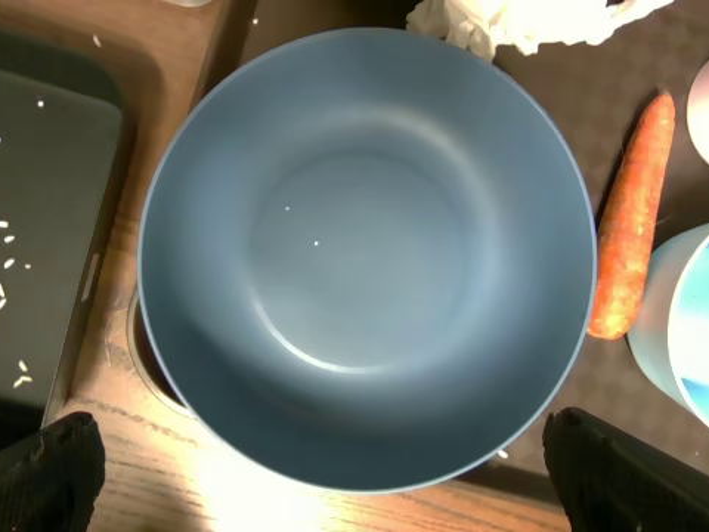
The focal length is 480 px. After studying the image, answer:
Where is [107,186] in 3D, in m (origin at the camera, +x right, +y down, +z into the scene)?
(-0.119, -0.038, 0.222)

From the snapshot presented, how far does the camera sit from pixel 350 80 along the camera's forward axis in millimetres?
227

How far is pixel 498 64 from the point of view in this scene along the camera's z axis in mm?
260

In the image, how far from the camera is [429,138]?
0.820 ft

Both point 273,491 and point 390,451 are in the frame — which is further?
point 273,491

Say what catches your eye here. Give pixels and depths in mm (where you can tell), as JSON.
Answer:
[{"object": "shallow black rectangular tray", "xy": [52, 163], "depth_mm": 228}, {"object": "crumpled white tissue", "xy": [511, 18]}, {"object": "large dark-blue round bowl", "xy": [361, 253], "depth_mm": 253}, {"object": "small orange carrot", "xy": [625, 215], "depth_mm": 256}]

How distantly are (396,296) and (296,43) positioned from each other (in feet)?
0.43

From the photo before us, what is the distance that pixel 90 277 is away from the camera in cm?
22.8

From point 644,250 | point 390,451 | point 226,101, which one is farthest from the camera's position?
point 644,250

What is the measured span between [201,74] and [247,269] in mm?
102

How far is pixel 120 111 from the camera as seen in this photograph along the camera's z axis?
0.751 ft

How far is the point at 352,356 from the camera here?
25.5 centimetres

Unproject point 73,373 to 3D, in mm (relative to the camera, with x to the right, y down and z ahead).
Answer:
(-144, 55, 235)

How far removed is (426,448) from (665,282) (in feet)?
0.47

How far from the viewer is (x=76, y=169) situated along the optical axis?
0.754 ft

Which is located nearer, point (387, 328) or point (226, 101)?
point (226, 101)

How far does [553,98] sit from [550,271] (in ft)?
0.32

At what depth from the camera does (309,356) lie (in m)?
0.25
